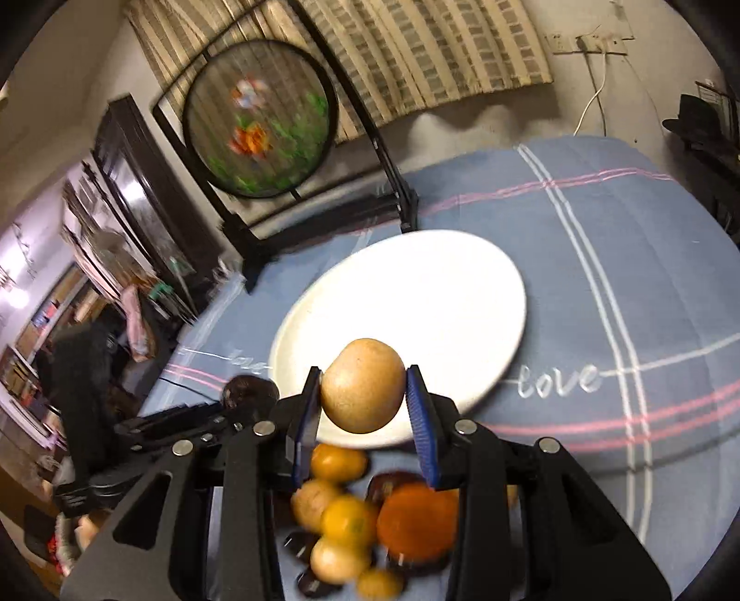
- For this image, is the surface at x=291, y=192 less than 0.6 meters away from the camera? Answer yes or no.
= yes
- Camera distance of the surface at x=176, y=337 (metres)? Number only.
= 2.287
- How far away from the viewer does the surface at x=228, y=260 sit (metres)? Number only.
= 1.174
- Range to the surface at x=146, y=378 (metres)? Number only.
= 1.535
- Checking: how far is the surface at x=609, y=260 from my camera right now (metres)? Number only.
= 0.196
- Can you tell me which is farther away, the surface at x=536, y=236 or the surface at x=174, y=231?
= surface at x=174, y=231
- Length of the straight line joining the surface at x=146, y=378 and the surface at x=174, y=231 (metres)? Number only.
= 1.094
